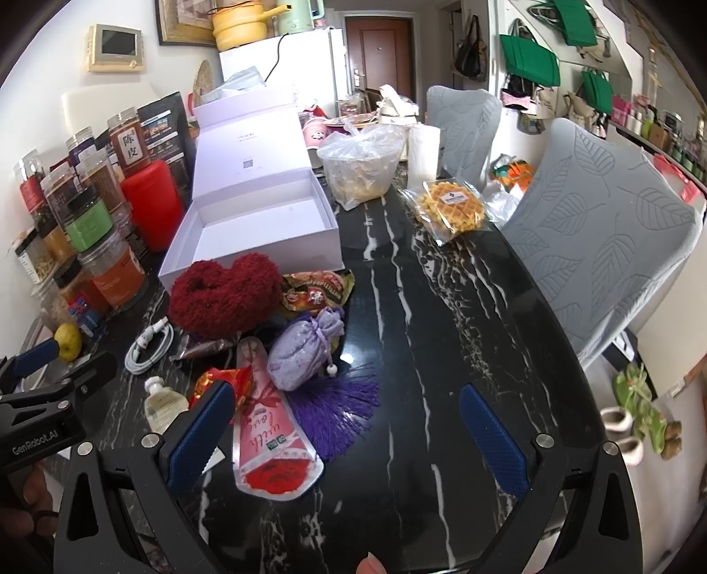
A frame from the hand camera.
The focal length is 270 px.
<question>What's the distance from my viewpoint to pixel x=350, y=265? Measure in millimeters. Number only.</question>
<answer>333</answer>
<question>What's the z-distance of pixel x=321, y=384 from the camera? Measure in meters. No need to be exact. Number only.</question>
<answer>0.22</answer>
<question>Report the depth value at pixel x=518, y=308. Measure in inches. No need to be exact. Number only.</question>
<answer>10</answer>
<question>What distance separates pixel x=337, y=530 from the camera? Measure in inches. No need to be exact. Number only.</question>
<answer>6</answer>
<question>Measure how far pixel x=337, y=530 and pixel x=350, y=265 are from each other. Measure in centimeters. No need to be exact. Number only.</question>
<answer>28</answer>
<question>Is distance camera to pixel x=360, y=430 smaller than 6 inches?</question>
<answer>Nope.</answer>
